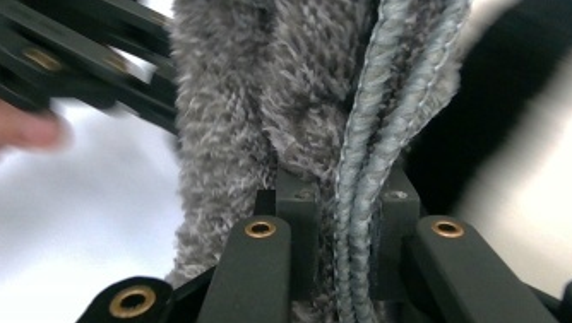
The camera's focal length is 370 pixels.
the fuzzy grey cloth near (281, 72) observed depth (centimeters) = 8.4
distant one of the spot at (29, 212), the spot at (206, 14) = spot at (29, 212)
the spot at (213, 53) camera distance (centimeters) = 9.6
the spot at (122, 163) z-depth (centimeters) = 25.4
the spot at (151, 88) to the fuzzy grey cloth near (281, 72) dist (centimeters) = 6.8
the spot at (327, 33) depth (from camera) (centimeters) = 7.8
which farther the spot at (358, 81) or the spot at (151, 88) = spot at (151, 88)
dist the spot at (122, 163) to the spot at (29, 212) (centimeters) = 7.0
